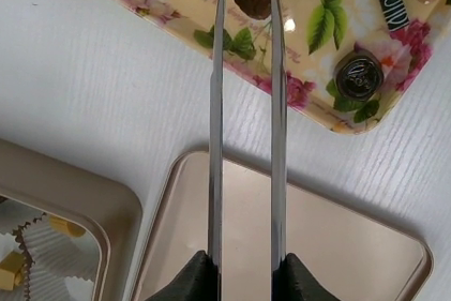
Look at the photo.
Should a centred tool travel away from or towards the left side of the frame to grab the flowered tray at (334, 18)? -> Away from.
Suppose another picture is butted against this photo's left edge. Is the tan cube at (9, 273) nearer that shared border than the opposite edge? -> Yes.
